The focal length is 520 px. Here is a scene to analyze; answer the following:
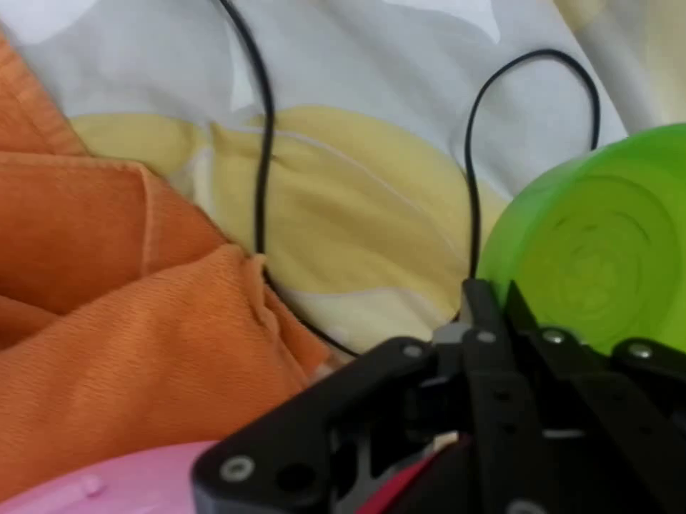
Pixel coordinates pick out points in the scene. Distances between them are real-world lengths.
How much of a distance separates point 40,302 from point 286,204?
136 millimetres

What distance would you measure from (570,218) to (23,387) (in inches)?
9.52

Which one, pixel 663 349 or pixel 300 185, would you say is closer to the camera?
pixel 663 349

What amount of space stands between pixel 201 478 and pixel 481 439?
4.4 cm

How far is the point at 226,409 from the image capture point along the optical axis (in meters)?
0.257

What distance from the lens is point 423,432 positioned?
0.122 m

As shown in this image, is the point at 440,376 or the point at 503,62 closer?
the point at 440,376

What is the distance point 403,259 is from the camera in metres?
0.324

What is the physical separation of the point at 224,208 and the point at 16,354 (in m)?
0.120

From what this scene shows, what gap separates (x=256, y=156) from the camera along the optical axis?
0.301 m

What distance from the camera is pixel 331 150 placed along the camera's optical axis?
0.298 metres

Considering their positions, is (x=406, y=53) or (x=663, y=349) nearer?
(x=663, y=349)

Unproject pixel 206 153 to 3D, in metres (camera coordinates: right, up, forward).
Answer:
(-0.075, 0.057, 0.299)

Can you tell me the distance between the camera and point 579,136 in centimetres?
31.4

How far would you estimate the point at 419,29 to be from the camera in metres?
0.292

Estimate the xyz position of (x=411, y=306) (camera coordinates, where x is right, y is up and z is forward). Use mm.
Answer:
(45, -32, 335)

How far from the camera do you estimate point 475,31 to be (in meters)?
0.296
